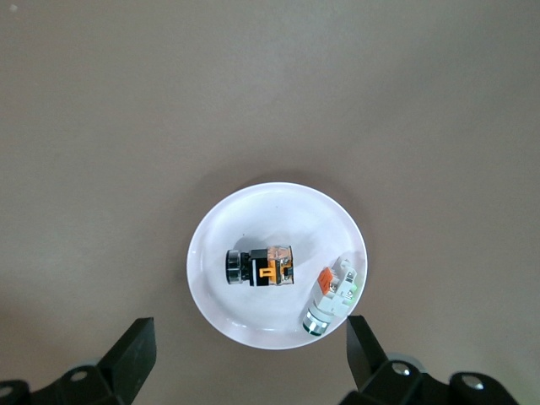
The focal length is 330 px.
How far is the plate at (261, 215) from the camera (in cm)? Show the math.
True size ~ 18.3 cm
Opposite edges: (186, 265), (366, 265)
Size in pixels = 366 - 186 = 180 px
Depth = focal length * true size / size in pixels = 330 * 18.3 / 180 = 33.5 cm
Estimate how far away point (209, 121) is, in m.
0.316
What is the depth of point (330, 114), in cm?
31.7
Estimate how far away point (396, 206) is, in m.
0.340
